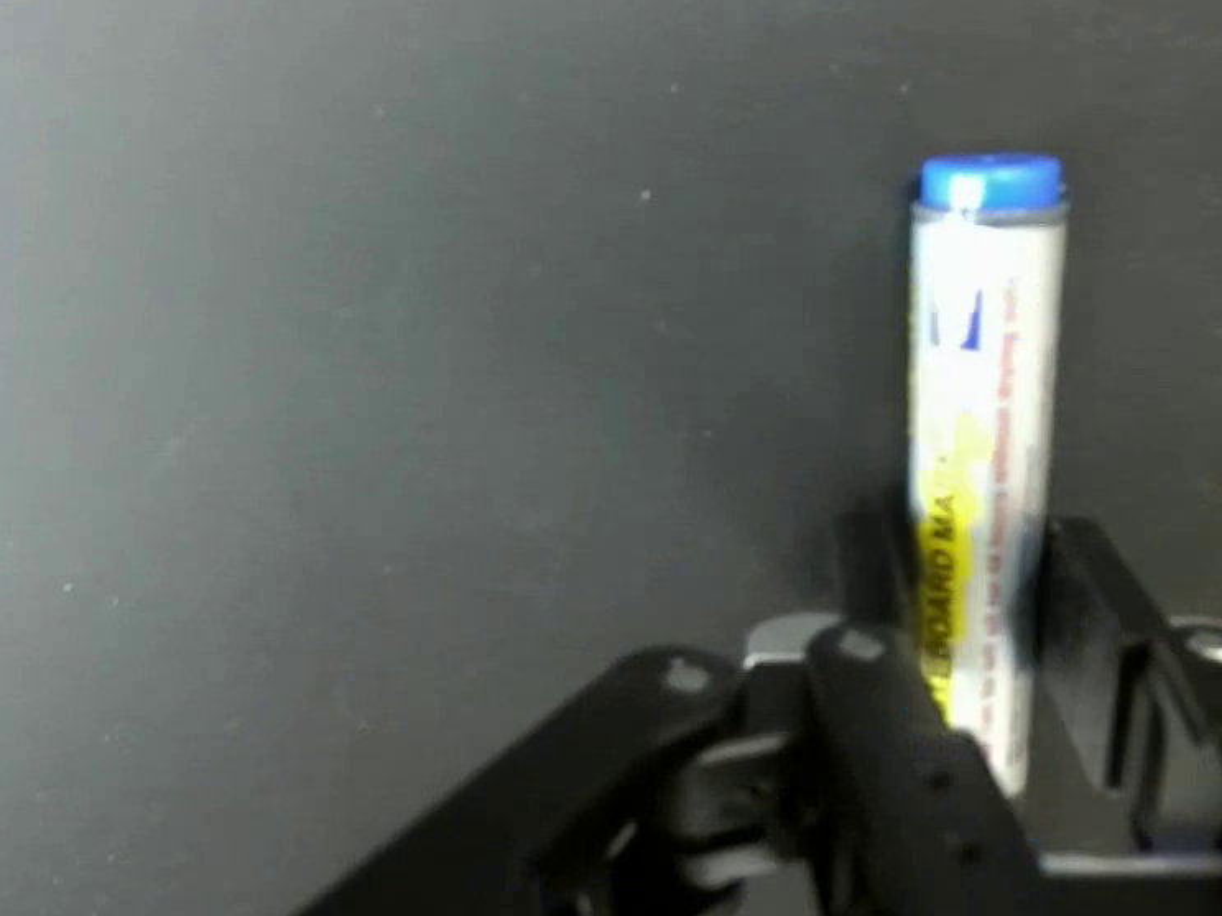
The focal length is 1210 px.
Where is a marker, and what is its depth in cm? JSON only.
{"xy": [985, 357], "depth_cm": 15.4}
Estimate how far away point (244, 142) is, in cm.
14.6
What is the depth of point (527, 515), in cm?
16.9
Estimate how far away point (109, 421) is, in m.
0.156
